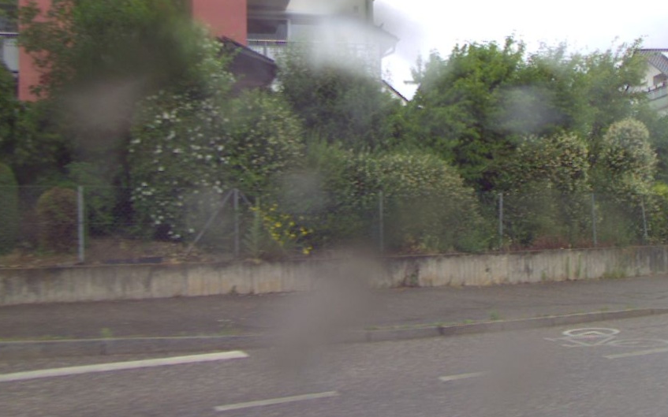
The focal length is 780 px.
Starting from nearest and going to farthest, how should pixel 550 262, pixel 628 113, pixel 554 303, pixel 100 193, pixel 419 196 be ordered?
1. pixel 554 303
2. pixel 100 193
3. pixel 419 196
4. pixel 550 262
5. pixel 628 113

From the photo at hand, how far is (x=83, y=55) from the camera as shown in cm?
1139

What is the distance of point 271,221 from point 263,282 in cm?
95

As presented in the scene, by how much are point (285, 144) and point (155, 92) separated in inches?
91.5

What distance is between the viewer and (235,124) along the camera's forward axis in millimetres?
11927

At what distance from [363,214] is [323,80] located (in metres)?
2.37

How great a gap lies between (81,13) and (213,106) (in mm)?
2193

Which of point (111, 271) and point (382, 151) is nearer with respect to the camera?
point (111, 271)

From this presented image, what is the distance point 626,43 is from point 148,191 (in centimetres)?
1295

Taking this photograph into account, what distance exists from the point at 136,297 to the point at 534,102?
8.71 m

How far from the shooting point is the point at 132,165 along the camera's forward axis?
1105cm

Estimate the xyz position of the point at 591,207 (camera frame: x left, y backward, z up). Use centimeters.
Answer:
(-511, -1548, 3)

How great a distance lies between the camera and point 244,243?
11.4 meters

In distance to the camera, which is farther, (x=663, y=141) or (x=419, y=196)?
(x=663, y=141)

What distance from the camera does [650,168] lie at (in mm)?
19224

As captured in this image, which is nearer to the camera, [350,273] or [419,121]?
[350,273]

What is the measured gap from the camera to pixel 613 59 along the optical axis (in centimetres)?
1870

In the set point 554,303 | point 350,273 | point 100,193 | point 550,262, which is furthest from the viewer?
point 550,262

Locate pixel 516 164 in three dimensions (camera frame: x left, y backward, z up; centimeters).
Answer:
(-337, -1439, 79)

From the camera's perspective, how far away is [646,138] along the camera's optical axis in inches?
748

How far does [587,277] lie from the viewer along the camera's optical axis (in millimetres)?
13868

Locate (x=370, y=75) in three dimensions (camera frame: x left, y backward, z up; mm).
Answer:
(-651, -14039, 2315)

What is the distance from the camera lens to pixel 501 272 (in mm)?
13729
